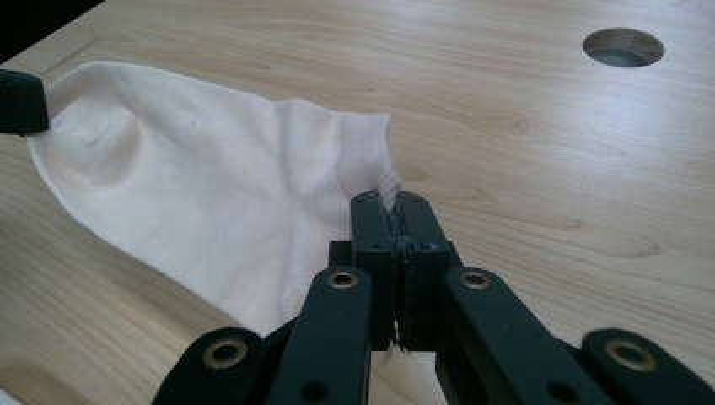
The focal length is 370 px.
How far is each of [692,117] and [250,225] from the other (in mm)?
258

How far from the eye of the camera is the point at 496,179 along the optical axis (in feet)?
0.69

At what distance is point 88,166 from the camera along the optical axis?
16.3 cm

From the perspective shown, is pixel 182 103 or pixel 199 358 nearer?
pixel 199 358

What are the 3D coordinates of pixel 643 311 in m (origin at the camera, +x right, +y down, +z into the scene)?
(0.124, 0.047, 0.158)

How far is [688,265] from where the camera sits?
0.17m

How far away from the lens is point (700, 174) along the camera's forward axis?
0.19m

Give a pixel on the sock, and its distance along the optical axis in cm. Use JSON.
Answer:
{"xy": [203, 178], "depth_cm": 14.8}

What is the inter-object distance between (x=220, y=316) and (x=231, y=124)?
99 mm

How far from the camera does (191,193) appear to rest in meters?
0.15

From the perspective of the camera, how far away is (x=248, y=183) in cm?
13.7

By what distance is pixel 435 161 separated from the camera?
0.733 feet

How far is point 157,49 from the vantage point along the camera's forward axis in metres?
0.36

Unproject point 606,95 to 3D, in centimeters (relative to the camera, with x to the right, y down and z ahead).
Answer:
(16.1, -6.9, 23.5)

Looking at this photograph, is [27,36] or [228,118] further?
[27,36]

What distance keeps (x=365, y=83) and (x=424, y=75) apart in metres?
0.04

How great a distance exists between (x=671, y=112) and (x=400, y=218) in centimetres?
22.7

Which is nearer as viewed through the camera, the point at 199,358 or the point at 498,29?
the point at 199,358
